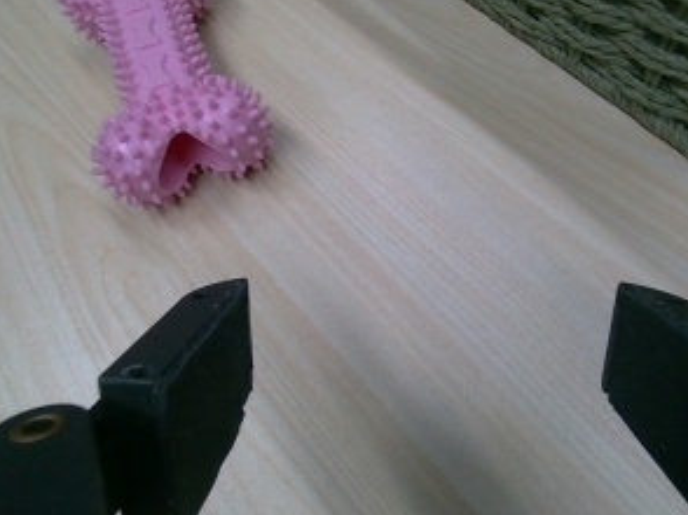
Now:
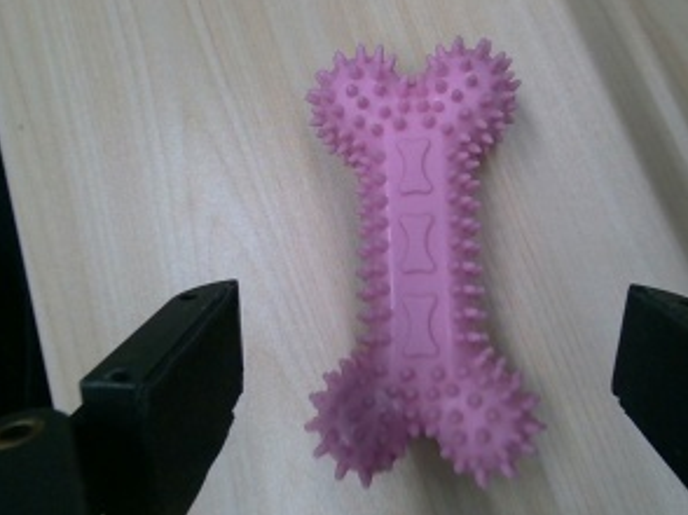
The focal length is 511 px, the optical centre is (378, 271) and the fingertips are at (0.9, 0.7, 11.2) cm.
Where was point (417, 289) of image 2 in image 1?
[150, 55]
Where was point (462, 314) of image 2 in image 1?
[188, 63]
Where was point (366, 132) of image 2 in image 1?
out of view
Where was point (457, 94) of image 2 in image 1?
out of view
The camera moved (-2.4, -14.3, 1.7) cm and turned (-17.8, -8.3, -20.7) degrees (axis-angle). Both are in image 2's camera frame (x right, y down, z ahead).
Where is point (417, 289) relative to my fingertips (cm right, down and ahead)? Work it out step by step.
In image 1: (150, 55)
Lens distortion: small
With the camera's turn undone = (150, 55) rotated by (17.8, 8.3, 20.7) degrees = (328, -221)
Parallax in y = -221 - 289 = -510 px
Pixels from centre = -221 - 271 = -492 px
Depth = (focal length * move down - pixels from centre * move ahead) / parallax = (511 * (-14.3) - (-492) * 1.7) / (-510) = (-7307.3 - (-836.4)) / (-510) = -6470.9 / (-510) = 12.7 cm
Right of the camera = (x - centre x) * depth / focal length = (417 - 378) * 12.7 / 511 = 1.0 cm
Down from the camera = (y - centre y) * depth / focal length = (289 - 271) * 12.7 / 511 = 0.4 cm
From the fingertips = (right, down, depth) - fingertips = (1.0, 0.4, 12.7) - (0.9, 0.7, 11.2) = (0.1, -0.3, 1.5) cm
Between the fingers? maybe
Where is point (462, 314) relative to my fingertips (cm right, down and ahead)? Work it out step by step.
In image 1: (188, 63)
Lens distortion: small
With the camera's turn undone = (188, 63) rotated by (17.8, 8.3, 20.7) degrees = (367, -197)
Parallax in y = -197 - 314 = -511 px
Pixels from centre = -197 - 271 = -468 px
Depth = (focal length * move down - pixels from centre * move ahead) / parallax = (511 * (-14.3) - (-468) * 1.7) / (-511) = (-7307.3 - (-795.6)) / (-511) = -6511.7 / (-511) = 12.7 cm
Right of the camera = (x - centre x) * depth / focal length = (462 - 378) * 12.7 / 511 = 2.1 cm
Down from the camera = (y - centre y) * depth / focal length = (314 - 271) * 12.7 / 511 = 1.1 cm
From the fingertips = (right, down, depth) - fingertips = (2.1, 1.1, 12.7) - (0.9, 0.7, 11.2) = (1.2, 0.4, 1.5) cm
Between the fingers? maybe
